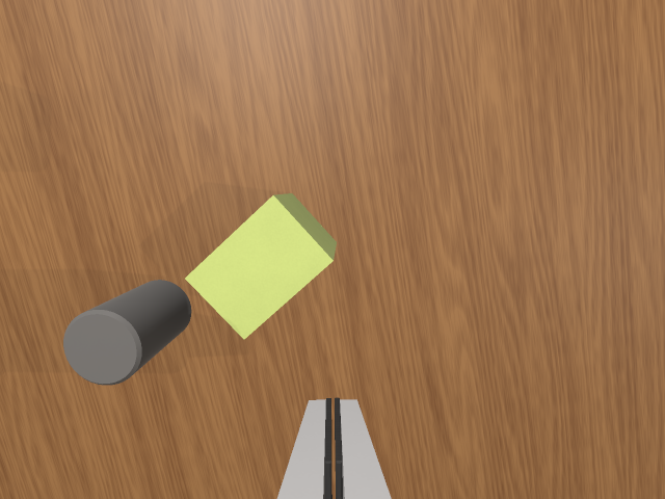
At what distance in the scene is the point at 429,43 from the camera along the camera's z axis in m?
0.176

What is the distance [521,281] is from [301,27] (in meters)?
0.160

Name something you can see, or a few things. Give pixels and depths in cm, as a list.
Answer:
- block (264, 263): 14.4 cm
- cylinder (126, 332): 14.8 cm

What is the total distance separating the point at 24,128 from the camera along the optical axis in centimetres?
18.8

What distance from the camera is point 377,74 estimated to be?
0.586ft

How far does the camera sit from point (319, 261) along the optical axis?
0.469 ft

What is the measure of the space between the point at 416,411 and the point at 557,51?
18.7cm

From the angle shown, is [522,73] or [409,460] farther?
[409,460]

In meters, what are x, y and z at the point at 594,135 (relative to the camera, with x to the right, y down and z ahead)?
(0.122, -0.053, 0.179)

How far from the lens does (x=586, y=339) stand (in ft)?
0.639

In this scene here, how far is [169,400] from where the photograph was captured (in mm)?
208

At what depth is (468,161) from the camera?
0.183m

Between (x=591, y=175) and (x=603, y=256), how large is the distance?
4.0cm

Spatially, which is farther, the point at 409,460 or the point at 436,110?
the point at 409,460

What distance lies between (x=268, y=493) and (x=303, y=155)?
0.606 feet

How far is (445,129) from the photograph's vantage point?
0.595 feet

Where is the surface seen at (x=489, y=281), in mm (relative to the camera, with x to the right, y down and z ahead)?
(78, 16, 192)
